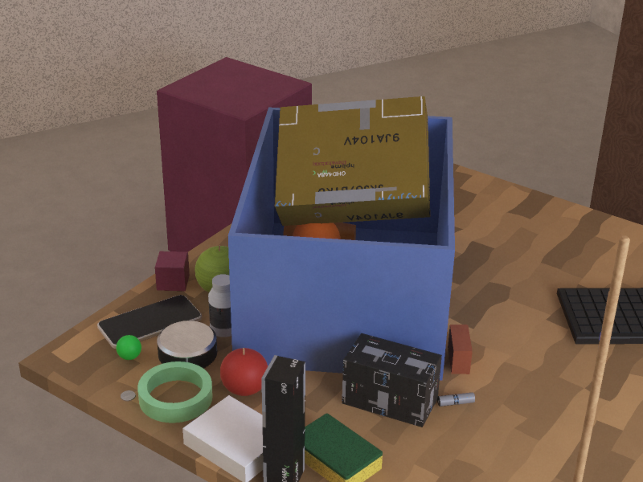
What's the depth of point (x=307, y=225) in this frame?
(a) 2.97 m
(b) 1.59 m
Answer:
(b)
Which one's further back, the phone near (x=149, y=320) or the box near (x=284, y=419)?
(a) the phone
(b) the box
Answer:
(a)
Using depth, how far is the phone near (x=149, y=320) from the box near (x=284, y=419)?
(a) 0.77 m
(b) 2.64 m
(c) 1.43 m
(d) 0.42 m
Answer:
(d)
